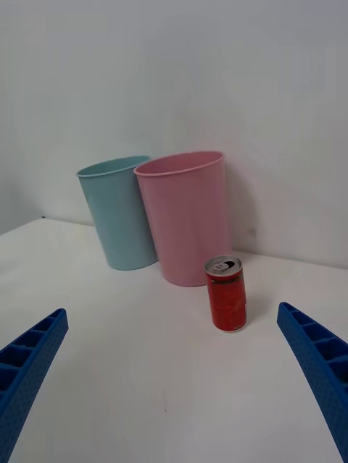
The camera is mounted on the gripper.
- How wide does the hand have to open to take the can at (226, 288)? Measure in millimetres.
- 50 mm.
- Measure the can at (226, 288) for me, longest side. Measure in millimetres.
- 110 mm.
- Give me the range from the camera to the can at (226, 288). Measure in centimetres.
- 38 cm.
